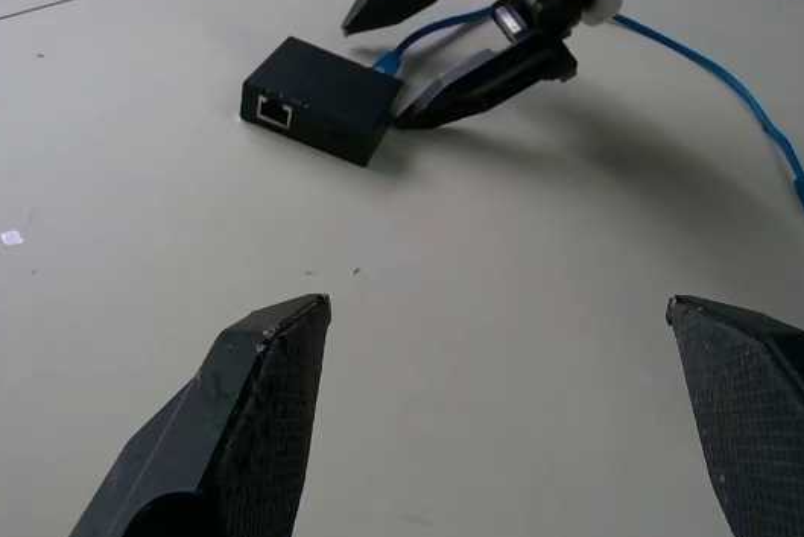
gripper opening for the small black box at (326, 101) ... 57 millimetres
